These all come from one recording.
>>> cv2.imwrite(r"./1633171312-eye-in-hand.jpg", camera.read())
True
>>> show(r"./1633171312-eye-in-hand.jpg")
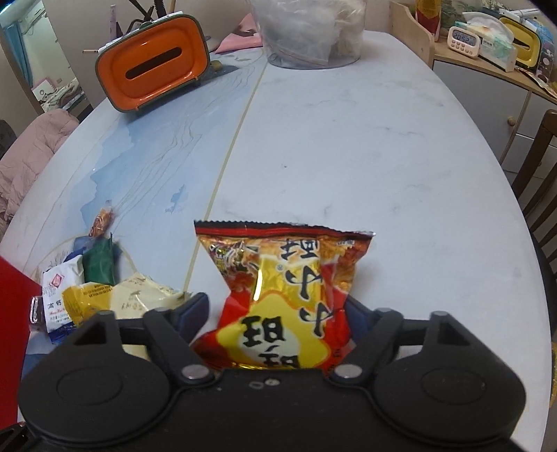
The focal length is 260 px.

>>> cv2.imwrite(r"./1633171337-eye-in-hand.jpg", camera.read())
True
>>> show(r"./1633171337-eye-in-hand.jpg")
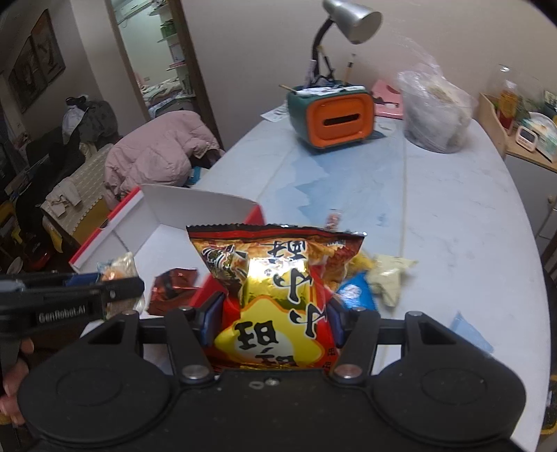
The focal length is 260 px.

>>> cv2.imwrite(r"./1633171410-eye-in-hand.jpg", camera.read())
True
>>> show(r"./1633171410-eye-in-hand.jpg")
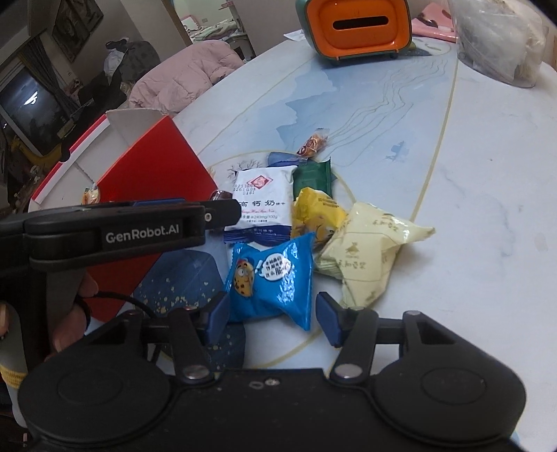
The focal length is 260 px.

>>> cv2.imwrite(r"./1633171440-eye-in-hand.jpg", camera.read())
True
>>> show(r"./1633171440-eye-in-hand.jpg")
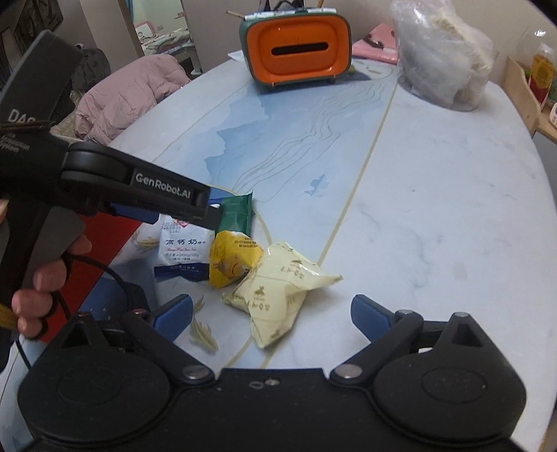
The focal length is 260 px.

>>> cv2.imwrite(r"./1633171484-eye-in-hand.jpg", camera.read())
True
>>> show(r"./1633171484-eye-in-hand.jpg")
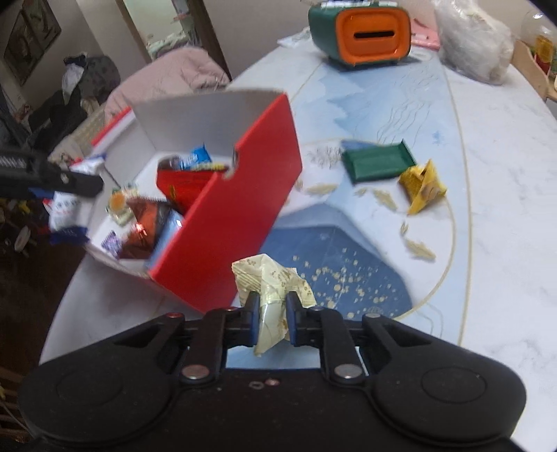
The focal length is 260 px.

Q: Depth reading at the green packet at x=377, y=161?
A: 0.276 m
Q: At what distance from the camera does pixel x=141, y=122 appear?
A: 0.355 m
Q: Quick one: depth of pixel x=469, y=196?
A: 0.234 m
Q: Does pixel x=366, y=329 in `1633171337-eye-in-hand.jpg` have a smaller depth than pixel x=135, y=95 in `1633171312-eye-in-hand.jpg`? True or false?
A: True
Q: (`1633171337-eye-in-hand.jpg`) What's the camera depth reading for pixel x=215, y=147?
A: 1.086 m
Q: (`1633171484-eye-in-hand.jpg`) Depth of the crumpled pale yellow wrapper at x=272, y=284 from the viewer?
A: 0.133 m
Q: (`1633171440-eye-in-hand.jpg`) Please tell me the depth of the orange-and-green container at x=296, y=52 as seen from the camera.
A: 0.360 m
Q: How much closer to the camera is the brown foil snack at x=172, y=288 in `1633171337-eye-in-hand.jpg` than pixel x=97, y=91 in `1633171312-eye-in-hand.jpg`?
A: 0.478 m
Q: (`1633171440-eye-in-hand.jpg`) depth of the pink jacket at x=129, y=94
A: 0.752 m
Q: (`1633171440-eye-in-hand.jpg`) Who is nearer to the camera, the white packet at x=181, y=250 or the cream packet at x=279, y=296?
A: The cream packet
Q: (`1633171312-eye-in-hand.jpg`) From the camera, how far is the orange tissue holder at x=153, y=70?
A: 0.323 m
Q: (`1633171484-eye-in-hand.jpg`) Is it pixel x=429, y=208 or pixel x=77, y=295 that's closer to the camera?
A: Pixel x=429, y=208
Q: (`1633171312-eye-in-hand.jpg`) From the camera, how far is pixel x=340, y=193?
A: 0.211 m
